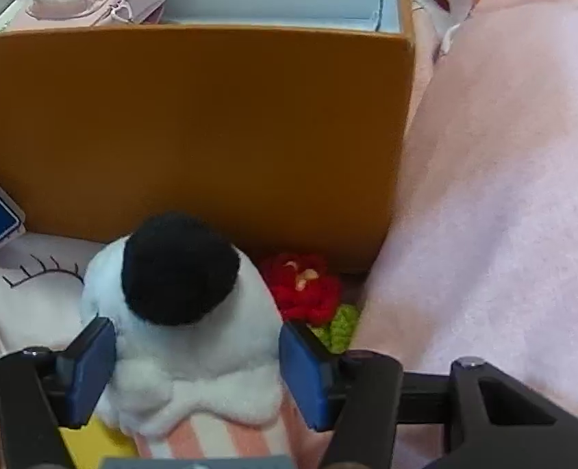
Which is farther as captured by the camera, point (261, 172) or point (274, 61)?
point (261, 172)

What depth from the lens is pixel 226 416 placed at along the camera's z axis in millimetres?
134

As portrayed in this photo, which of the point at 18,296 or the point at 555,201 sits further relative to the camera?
the point at 18,296

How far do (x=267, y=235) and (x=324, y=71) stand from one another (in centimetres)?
8.3

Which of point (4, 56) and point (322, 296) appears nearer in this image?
point (4, 56)

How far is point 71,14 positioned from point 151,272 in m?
0.230

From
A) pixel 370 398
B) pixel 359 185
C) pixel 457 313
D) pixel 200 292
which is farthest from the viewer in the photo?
pixel 359 185

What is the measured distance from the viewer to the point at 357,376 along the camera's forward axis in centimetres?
9.3

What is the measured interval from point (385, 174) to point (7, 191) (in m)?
0.169

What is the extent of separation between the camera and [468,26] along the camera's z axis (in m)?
0.241

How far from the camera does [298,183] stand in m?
0.181

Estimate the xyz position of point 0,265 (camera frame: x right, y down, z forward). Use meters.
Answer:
(-0.145, 0.017, 0.232)

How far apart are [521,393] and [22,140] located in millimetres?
191

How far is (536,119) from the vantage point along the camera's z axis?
0.158m

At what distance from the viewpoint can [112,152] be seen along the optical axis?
0.182 meters

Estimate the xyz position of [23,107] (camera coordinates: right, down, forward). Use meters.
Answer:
(-0.097, -0.047, 0.167)

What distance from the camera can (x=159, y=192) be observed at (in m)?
0.196

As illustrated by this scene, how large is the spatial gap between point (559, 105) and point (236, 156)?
115 mm

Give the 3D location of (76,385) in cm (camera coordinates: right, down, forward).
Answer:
(-4.0, 3.0, 9.0)

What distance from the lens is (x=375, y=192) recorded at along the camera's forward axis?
180 millimetres

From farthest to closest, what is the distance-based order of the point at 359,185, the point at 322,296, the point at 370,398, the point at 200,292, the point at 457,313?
the point at 322,296 → the point at 359,185 → the point at 457,313 → the point at 200,292 → the point at 370,398

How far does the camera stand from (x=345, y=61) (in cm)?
13.8

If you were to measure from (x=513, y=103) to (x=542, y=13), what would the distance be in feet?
0.257
